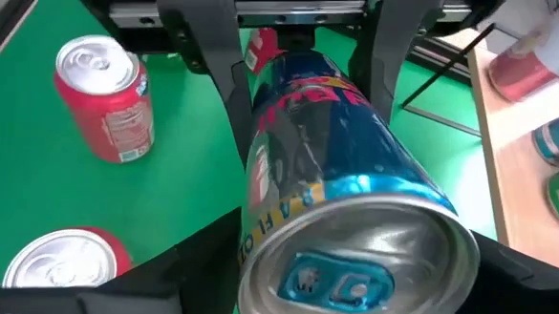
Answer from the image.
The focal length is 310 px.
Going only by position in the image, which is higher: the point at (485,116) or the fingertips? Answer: the point at (485,116)
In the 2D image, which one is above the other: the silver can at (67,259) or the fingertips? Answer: the fingertips
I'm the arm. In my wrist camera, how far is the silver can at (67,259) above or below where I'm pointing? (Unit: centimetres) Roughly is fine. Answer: 6 cm down
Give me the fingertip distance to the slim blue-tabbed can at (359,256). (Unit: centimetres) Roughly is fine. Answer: ~4 cm
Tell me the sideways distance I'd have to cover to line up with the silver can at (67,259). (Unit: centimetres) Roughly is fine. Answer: 15 cm left
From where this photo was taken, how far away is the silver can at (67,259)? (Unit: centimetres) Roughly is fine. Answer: ~18 cm
